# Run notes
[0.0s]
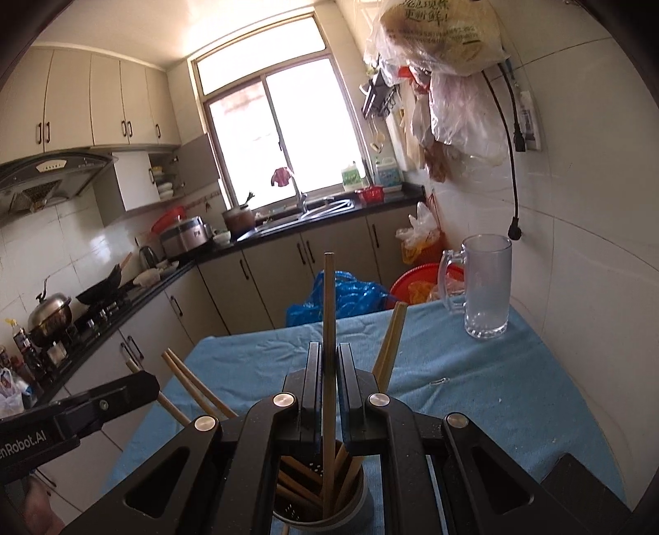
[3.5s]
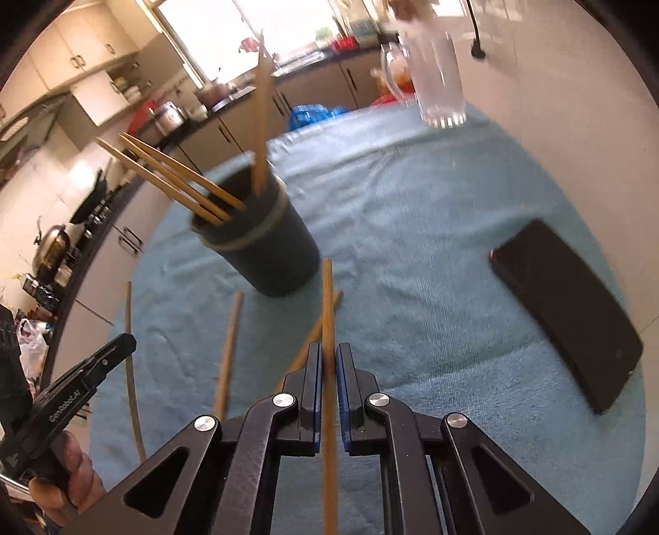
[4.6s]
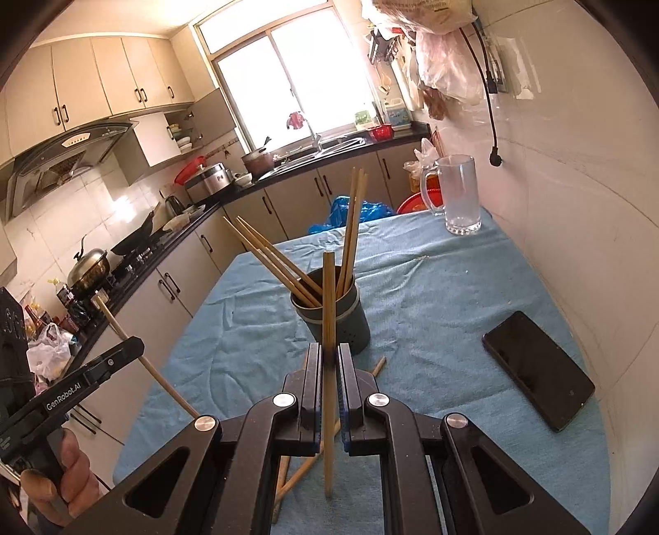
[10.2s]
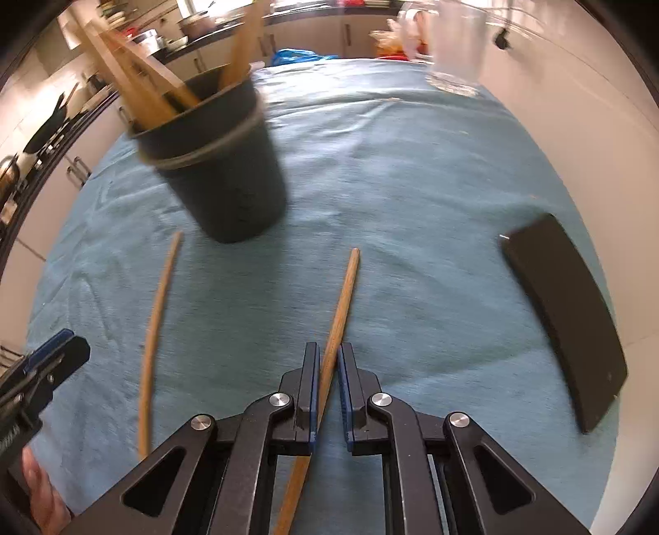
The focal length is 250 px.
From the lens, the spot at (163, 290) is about 0.155 meters away.
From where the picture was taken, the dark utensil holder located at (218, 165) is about 0.107 meters away.
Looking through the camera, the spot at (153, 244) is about 0.178 meters away.
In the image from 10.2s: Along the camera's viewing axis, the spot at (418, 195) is 0.167 meters out.
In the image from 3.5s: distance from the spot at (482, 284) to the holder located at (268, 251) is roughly 0.167 meters
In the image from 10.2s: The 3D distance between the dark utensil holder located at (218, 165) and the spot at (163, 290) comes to 0.101 meters.
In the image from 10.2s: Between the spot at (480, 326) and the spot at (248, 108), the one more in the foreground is the spot at (248, 108).
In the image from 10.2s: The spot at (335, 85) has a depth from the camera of 0.259 meters.
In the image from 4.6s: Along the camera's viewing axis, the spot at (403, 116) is 1.426 meters out.
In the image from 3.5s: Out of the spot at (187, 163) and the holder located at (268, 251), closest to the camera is the holder located at (268, 251).
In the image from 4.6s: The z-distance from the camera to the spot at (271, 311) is 0.469 meters.
